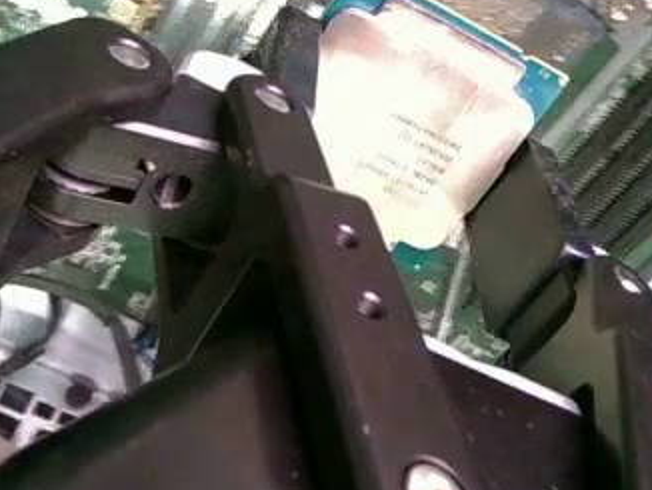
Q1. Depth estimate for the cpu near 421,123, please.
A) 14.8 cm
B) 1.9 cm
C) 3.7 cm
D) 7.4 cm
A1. A

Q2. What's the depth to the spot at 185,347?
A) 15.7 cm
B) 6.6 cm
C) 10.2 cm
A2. C

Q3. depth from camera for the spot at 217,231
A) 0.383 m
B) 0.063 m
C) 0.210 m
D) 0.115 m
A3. D

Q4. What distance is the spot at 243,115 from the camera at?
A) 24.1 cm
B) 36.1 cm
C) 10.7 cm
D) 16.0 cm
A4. C

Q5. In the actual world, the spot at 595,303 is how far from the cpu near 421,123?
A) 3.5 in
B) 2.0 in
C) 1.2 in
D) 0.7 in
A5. B

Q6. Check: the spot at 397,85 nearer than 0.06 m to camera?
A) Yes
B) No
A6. B

